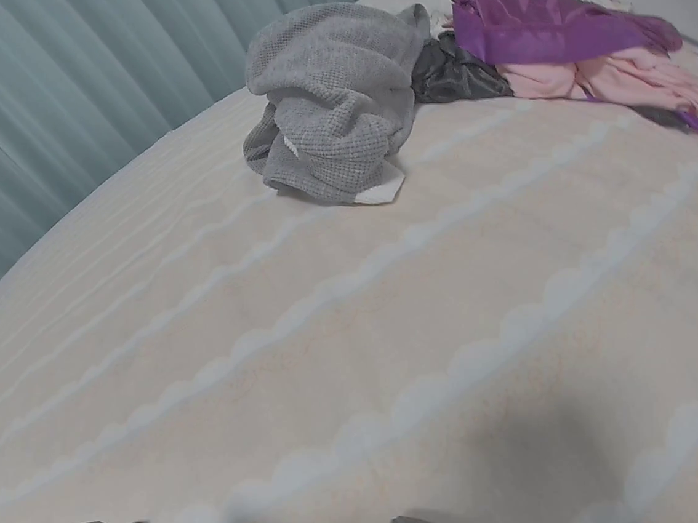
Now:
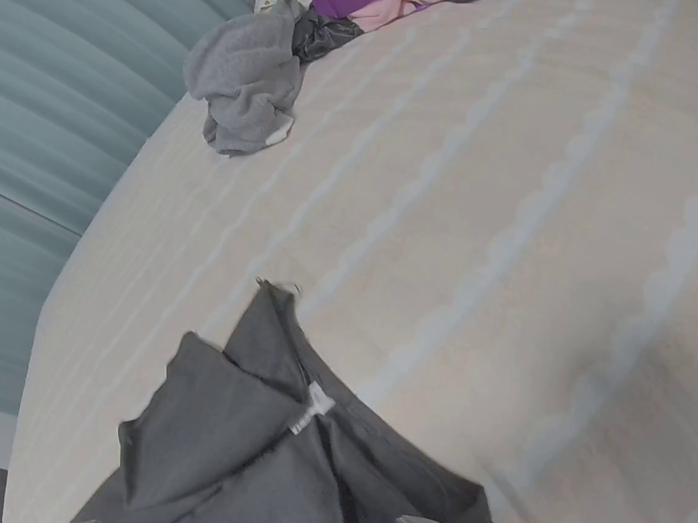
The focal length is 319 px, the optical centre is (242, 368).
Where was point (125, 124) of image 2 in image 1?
[153, 110]
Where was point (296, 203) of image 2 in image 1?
[417, 364]
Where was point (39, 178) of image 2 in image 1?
[40, 138]
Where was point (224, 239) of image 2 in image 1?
[243, 354]
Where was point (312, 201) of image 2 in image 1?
[459, 384]
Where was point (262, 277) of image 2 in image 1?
[313, 516]
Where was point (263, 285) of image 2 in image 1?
out of view
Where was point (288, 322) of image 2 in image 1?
out of view
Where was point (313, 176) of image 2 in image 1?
[460, 317]
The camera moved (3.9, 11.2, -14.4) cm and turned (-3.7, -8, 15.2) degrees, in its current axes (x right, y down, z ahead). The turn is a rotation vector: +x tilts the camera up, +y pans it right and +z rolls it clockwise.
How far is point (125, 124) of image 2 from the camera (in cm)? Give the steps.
In image 1: (153, 110)
Lens distortion: too large to triangulate
Depth by eye ≈ 114.9 cm
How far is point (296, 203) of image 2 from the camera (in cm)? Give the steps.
In image 1: (417, 364)
Lens distortion: too large to triangulate
Depth by eye ≈ 25.5 cm
